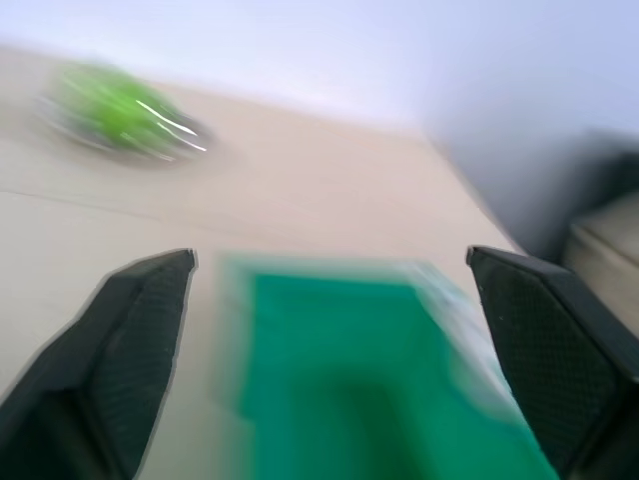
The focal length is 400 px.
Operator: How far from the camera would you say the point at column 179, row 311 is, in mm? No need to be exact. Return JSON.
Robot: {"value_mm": 91}
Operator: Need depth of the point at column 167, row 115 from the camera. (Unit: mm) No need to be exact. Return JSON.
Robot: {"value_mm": 413}
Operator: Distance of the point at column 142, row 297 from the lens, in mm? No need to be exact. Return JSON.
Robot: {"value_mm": 71}
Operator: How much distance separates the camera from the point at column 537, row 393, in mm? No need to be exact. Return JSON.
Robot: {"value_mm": 74}
